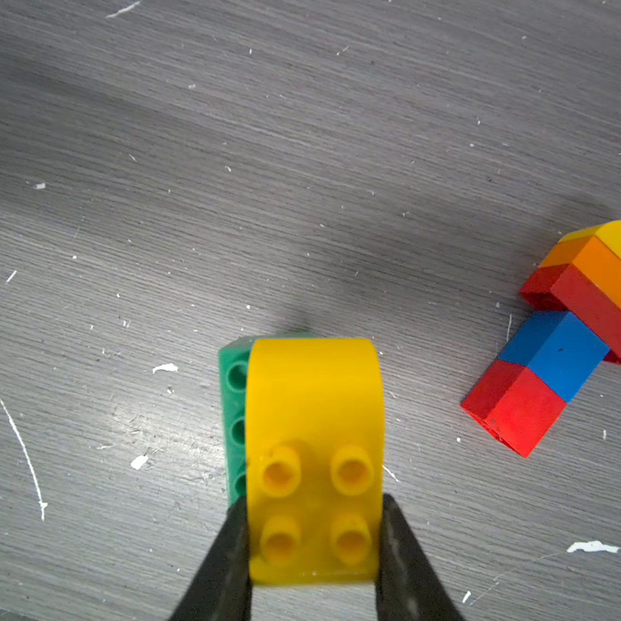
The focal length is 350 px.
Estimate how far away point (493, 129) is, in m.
0.221
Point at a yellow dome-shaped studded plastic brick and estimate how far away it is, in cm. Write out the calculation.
Pixel: (313, 380)
Opposite edges: (247, 462), (382, 460)
Apparent size = √((382 - 247)² + (462 - 460)²) = 135 px
True size ≈ 3.1 cm
Depth = focal length · true size / apparent size = 350 · 3.1 / 135 = 8.0 cm
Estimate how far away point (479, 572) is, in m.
0.229
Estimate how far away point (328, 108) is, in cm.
22.0
